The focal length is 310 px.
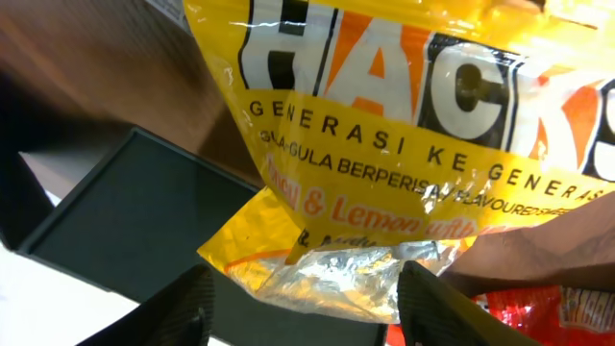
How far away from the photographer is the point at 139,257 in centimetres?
15.2

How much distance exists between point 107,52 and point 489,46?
5.64 inches

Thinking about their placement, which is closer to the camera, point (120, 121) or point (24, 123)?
point (120, 121)

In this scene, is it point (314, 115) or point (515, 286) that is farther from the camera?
point (515, 286)

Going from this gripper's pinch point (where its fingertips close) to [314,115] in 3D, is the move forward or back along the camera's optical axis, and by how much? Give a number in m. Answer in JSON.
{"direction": "back", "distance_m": 0.034}

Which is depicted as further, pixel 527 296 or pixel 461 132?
pixel 527 296

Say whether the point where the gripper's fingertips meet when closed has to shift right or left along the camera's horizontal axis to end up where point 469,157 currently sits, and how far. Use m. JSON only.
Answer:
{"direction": "right", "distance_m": 0.032}

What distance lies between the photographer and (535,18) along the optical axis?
0.198 ft

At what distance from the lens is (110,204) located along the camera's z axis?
158 mm

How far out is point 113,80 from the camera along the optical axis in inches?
5.83

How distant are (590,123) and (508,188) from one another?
0.065 feet

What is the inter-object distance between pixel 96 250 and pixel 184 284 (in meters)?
0.10

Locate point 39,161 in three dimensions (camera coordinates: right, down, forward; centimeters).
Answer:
(-27.1, -1.0, 31.5)

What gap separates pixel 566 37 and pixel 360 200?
0.05 m

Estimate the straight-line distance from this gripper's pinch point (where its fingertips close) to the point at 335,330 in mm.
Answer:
87

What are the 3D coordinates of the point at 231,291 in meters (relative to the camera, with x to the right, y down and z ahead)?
(-0.037, 0.060, 0.156)

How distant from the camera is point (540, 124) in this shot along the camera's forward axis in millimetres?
60

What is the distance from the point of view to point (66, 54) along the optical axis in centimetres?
14.4

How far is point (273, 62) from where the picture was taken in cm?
6.0

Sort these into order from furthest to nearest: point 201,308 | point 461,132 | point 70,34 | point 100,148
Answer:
point 100,148 → point 70,34 → point 201,308 → point 461,132

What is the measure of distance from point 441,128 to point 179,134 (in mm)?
143

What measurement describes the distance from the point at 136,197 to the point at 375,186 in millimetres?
142

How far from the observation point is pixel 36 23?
0.13m

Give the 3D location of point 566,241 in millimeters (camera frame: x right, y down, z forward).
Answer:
(104, 28, 122)

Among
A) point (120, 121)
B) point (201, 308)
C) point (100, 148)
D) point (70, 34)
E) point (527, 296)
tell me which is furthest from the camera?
point (100, 148)

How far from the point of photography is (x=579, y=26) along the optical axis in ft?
0.20

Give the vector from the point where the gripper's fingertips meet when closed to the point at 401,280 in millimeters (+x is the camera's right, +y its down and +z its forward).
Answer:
(30, -1, 1)
